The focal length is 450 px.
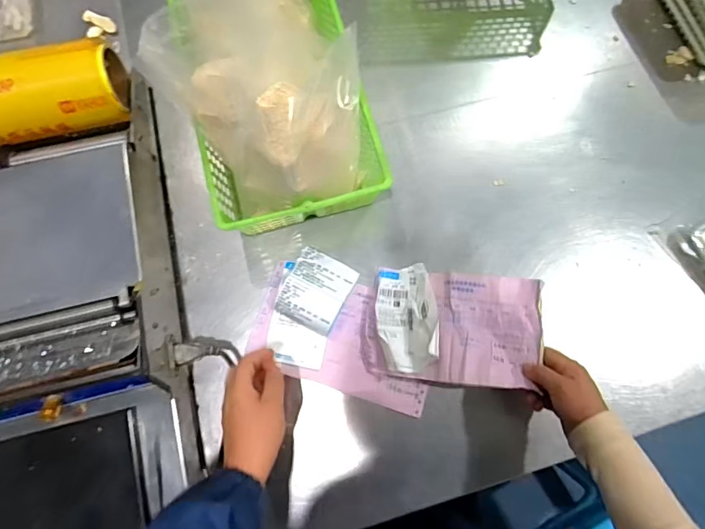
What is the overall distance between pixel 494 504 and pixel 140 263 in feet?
3.522

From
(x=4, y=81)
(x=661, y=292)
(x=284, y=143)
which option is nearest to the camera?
(x=284, y=143)

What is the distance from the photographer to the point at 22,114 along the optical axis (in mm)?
540

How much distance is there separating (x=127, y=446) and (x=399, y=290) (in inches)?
14.01

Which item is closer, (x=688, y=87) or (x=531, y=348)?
(x=531, y=348)

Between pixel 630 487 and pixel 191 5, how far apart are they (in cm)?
64.4

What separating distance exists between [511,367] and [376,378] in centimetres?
16.5

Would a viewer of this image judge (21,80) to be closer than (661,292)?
Yes

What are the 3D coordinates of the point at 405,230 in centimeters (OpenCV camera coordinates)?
(7.4, -4.9, 62.6)

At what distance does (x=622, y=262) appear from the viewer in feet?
2.042

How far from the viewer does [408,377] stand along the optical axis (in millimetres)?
578

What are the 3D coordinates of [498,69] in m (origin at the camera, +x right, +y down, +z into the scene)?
(0.228, -0.305, 0.678)

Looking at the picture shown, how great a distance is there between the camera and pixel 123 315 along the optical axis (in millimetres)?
492

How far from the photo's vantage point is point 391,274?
0.612m

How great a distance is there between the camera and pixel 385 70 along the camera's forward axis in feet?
2.170

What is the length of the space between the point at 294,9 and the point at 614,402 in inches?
25.87

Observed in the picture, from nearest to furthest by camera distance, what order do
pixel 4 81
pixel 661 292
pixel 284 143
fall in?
pixel 284 143 → pixel 4 81 → pixel 661 292

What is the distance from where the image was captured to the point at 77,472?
1.677 feet

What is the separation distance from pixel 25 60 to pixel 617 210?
2.594 feet

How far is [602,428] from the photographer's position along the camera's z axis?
460 mm

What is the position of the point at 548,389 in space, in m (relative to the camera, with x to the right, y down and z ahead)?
(0.216, 0.135, 0.503)

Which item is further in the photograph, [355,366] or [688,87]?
[688,87]

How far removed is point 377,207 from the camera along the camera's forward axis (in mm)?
638
